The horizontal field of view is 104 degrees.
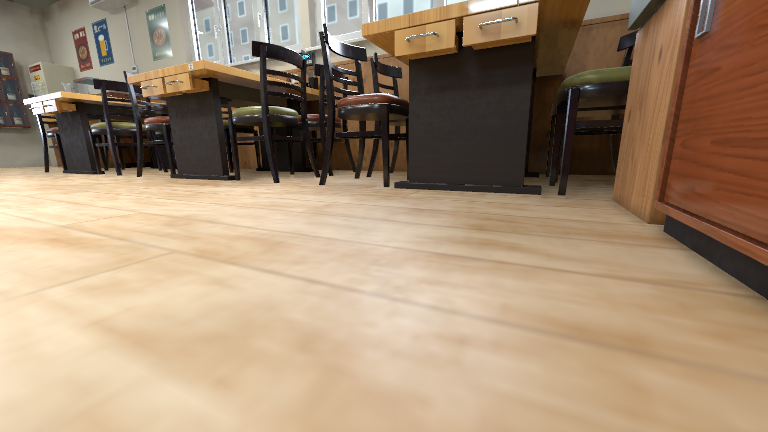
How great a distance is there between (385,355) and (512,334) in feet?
0.446

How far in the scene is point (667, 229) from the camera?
66.6cm

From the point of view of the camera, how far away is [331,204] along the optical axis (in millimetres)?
1093

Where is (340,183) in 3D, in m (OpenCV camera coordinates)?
(-0.257, -0.192, 1.787)

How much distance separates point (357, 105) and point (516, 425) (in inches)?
60.21

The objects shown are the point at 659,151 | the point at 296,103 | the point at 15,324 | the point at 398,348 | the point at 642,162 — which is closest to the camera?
the point at 398,348

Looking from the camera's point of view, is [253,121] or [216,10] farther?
[216,10]

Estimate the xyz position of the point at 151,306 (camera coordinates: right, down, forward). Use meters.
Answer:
(-0.295, 0.115, 0.384)

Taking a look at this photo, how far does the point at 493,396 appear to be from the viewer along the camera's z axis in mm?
237

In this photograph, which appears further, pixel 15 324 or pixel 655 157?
pixel 655 157

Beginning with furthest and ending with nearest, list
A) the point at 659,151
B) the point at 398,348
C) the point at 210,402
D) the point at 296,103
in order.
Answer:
1. the point at 296,103
2. the point at 659,151
3. the point at 398,348
4. the point at 210,402

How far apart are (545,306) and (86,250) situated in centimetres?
83.6

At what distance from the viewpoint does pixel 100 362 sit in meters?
0.282

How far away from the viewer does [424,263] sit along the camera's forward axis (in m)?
0.515

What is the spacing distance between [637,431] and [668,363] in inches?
4.11

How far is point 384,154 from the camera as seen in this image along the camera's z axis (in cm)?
154.0

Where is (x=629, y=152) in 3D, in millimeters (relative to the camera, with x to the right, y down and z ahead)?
(770, -199, 949)

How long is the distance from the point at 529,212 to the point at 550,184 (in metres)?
0.757

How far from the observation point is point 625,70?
1.066 metres

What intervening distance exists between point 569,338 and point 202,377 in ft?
1.144

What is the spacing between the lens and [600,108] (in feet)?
5.034

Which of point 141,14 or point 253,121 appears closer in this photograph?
point 253,121

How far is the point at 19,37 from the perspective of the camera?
15.570ft
